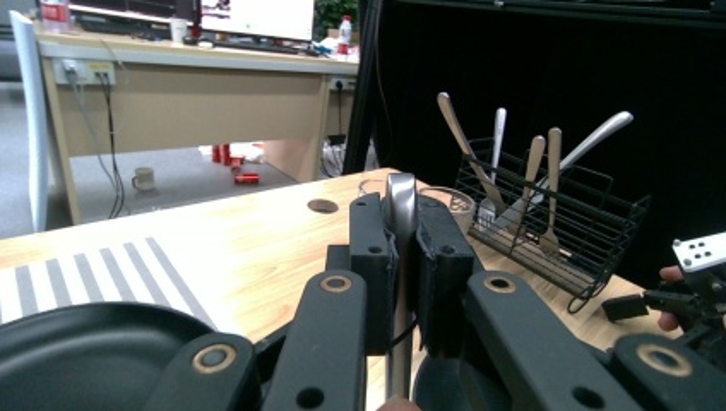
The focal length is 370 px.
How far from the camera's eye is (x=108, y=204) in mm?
1696

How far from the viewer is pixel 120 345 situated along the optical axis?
0.286 meters

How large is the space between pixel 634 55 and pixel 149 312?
1270mm

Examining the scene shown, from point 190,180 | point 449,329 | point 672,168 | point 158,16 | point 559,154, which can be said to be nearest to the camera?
point 449,329

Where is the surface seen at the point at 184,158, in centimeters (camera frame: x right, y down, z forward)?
(-113.9, -30.1, 236.8)

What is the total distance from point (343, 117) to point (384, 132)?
513 millimetres

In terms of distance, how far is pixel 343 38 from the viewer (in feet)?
6.614

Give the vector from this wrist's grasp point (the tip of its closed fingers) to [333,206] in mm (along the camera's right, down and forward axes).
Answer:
(-56, -6, 476)

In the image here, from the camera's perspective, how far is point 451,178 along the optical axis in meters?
1.563

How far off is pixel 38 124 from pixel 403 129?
4.407 feet

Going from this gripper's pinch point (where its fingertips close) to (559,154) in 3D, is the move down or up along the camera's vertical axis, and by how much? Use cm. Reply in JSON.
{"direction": "up", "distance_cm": 6.1}

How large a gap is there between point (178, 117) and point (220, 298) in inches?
55.74

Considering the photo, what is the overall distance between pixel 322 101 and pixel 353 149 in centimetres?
43.4

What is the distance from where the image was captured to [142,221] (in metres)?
0.465

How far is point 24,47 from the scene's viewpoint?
1.192 m

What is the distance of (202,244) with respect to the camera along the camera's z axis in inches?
17.45

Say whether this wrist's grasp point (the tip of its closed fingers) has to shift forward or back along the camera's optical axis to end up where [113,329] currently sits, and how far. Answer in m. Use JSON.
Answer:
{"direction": "forward", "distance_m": 0.178}

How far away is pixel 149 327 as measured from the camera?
29.7 cm

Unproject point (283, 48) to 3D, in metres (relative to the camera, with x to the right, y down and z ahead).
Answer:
(-0.421, -0.836, 1.976)

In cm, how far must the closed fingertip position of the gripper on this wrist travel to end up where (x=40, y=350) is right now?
30.3

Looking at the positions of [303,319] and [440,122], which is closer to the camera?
[303,319]

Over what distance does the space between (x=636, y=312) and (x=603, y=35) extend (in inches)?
38.16

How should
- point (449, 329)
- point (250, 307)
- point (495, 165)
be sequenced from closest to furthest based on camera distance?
point (449, 329), point (250, 307), point (495, 165)

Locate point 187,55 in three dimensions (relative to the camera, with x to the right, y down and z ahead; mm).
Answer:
(-687, -589, 1453)

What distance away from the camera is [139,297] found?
350mm

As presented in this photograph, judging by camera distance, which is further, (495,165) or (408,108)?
(408,108)

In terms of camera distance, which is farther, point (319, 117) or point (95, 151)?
point (319, 117)
